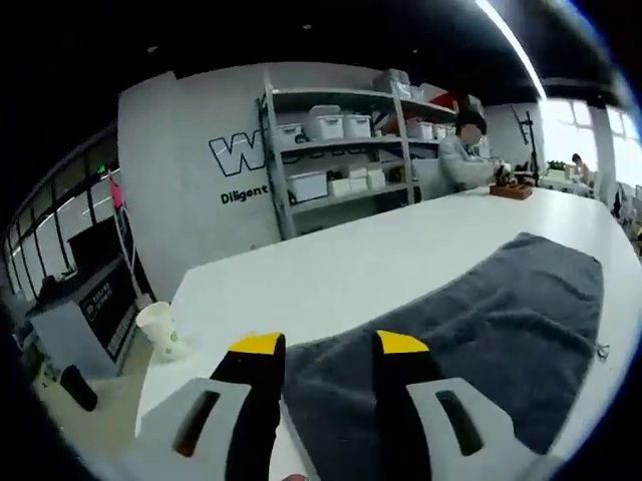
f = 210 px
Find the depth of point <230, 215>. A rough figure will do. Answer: about 2.2m
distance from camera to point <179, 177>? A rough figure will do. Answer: about 1.8m
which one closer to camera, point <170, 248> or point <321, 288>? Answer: point <321, 288>
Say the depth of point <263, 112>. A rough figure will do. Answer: about 2.0m
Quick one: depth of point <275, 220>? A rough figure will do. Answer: about 2.4m
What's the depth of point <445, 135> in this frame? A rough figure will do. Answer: about 2.6m
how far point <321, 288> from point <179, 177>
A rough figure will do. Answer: about 2.2m
